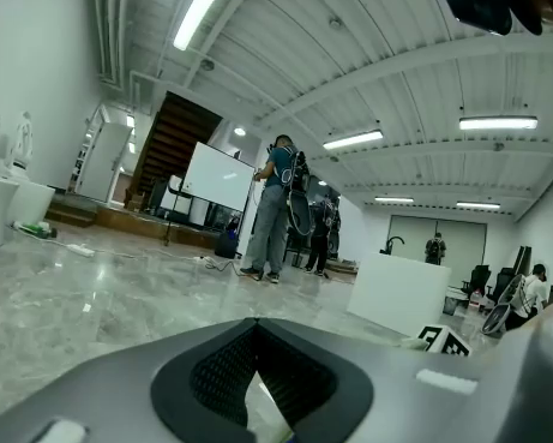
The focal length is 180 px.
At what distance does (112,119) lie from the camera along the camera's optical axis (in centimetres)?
322.0

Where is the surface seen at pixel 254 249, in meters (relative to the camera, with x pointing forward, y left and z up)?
(1.861, 0.225, -0.290)

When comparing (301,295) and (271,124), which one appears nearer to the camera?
(301,295)

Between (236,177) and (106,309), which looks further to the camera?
(236,177)

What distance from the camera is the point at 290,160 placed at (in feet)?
6.235

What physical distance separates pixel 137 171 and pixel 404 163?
633.3 centimetres

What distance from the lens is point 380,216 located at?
5.844m

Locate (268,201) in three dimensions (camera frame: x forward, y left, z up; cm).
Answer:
(189.9, 8.7, 21.7)

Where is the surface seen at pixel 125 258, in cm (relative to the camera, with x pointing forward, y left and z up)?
(112.9, 119.9, -28.6)

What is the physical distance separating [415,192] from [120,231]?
6.640 meters

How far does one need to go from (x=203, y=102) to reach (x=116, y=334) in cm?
370.6

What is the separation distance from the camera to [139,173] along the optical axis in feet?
11.882

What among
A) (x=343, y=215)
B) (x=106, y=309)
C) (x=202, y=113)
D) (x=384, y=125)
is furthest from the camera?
(x=343, y=215)

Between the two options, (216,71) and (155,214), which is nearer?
(216,71)

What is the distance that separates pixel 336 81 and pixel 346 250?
5.319 meters

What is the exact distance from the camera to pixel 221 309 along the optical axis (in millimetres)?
896

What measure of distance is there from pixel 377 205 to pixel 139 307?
22.666ft

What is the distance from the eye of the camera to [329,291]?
2.165 metres

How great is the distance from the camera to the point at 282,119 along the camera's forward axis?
3.455m

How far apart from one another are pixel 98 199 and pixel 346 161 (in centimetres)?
581.4

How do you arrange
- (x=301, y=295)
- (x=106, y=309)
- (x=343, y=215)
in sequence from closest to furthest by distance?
1. (x=106, y=309)
2. (x=301, y=295)
3. (x=343, y=215)

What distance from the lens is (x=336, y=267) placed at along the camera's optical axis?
5646mm

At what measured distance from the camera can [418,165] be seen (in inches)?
140.97
